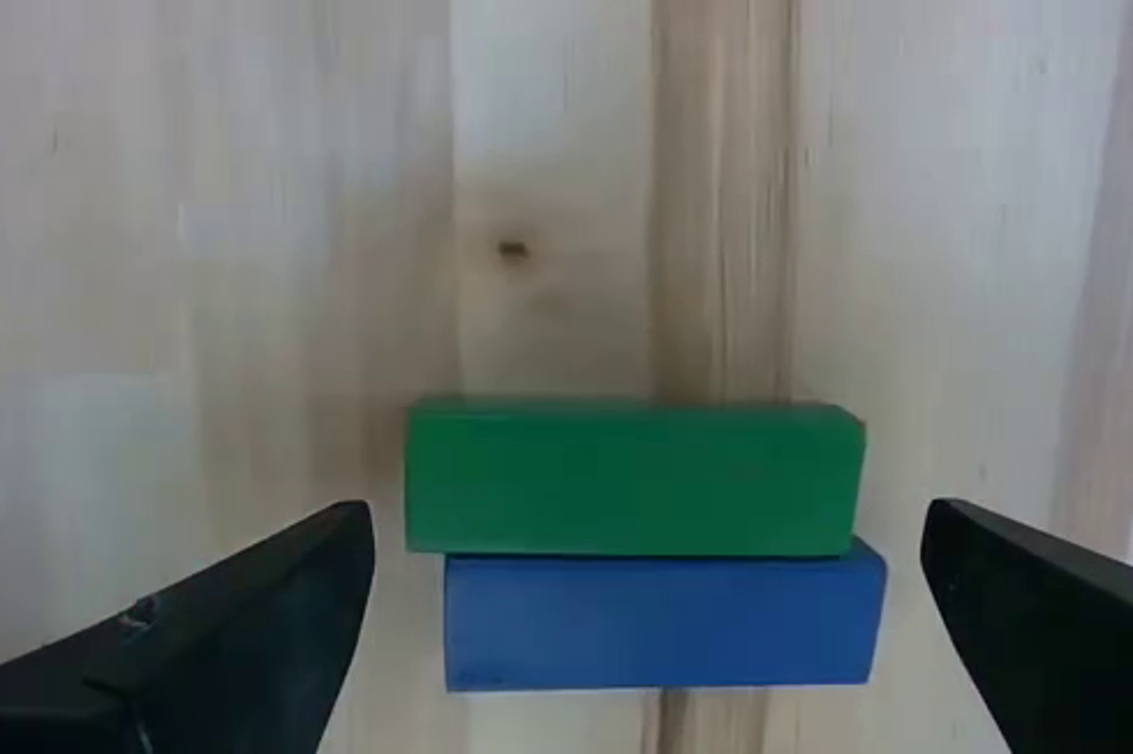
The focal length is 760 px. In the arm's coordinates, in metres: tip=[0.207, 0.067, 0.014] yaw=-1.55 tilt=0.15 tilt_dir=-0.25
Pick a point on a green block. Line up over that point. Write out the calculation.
Green block: pixel (634, 477)
Spot straight below the gripper: (656, 508)
Error right in the picture ≈ -0.004 m
Error up in the picture ≈ 0.005 m
Picture right, in the arm's axes = (cos(yaw), sin(yaw)) = (cos(-1.55), sin(-1.55)) = (0.021, -1.000)
Picture up, in the arm's axes = (-sin(yaw), cos(yaw)) = (1.000, 0.021)
Move = error right × picture right + error up × picture up = -0.004 × (0.021, -1.000) + 0.005 × (1.000, 0.021) = (0.005, 0.004) m
Goal = tip + move = (0.207, 0.067) + (0.005, 0.004) = (0.212, 0.071) m
Distance to move = √(0.005² + 0.004²) = 0.006 m
Already lined up (within 0.02 m)? 0.006 < 0.02, so yes
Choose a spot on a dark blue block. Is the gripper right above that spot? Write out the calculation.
Dark blue block: pixel (662, 618)
Spot straight below the gripper: (656, 508)
Error right in the picture ≈ 0.002 m
Error up in the picture ≈ -0.020 m
Picture right, in the arm's axes = (cos(yaw), sin(yaw)) = (cos(-1.55), sin(-1.55)) = (0.021, -1.000)
Picture up, in the arm's axes = (-sin(yaw), cos(yaw)) = (1.000, 0.021)
Move = error right × picture right + error up × picture up = 0.002 × (0.021, -1.000) + (-0.020) × (1.000, 0.021) = (-0.020, -0.002) m
Goal = tip + move = (0.207, 0.067) + (-0.020, -0.002) = (0.187, 0.065) m
Distance to move = √((-0.020)² + (-0.002)²) = 0.02010 m
Lined up (within 0.02 m)? 0.02010 ≥ 0.02, so no
